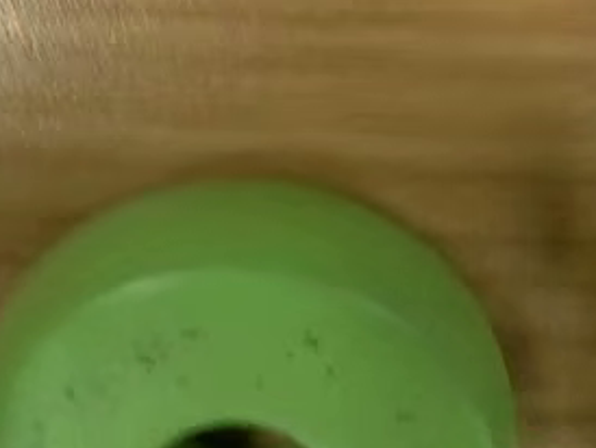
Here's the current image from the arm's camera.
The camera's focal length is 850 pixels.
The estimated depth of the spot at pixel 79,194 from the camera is 3.5 inches.
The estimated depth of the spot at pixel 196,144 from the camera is 3.5 inches.
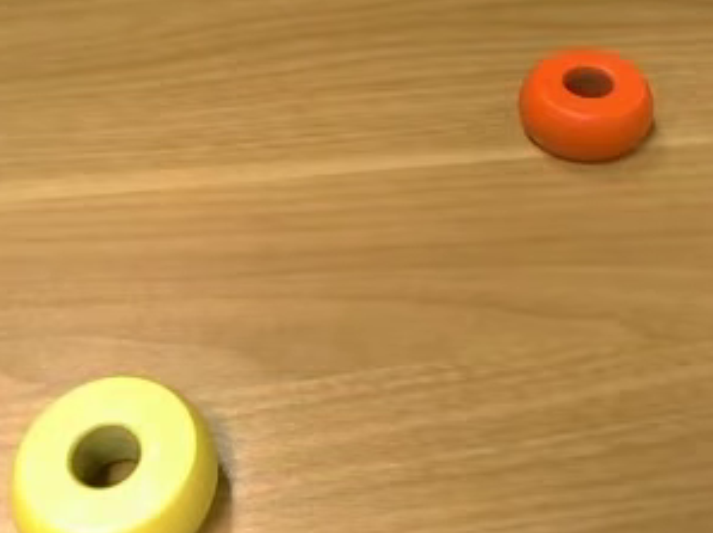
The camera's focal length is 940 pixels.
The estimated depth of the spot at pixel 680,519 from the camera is 9.0 inches.
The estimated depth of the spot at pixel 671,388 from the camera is 9.9 inches.
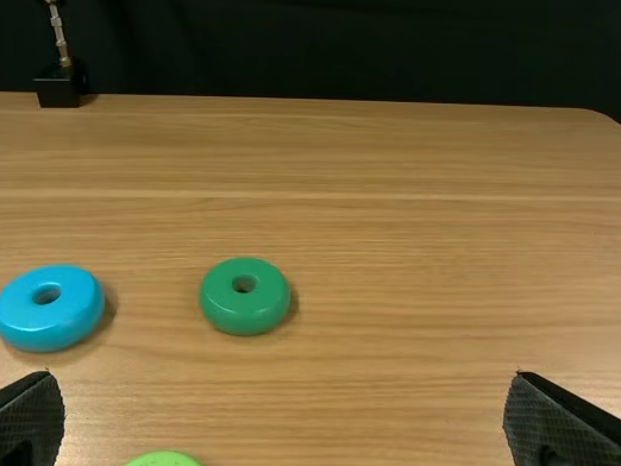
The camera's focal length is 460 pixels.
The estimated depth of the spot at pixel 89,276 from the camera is 11.4 inches.
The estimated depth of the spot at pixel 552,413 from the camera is 3.2 inches.
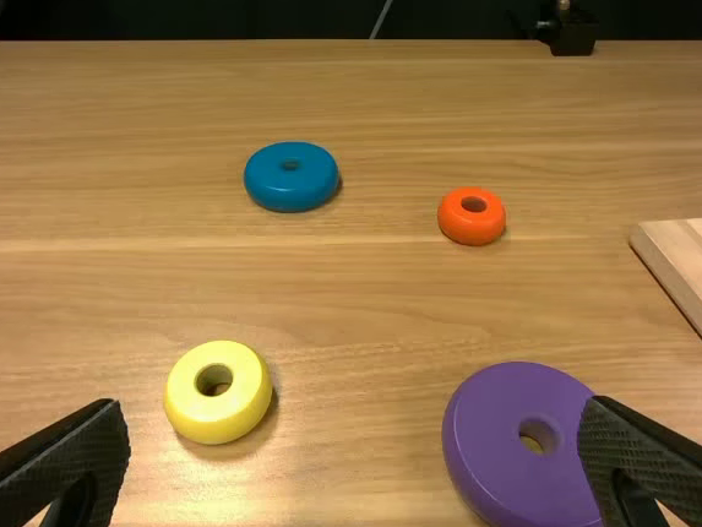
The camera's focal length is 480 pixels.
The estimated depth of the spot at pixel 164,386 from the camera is 9.2 inches.
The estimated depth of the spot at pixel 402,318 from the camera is 10.5 inches.
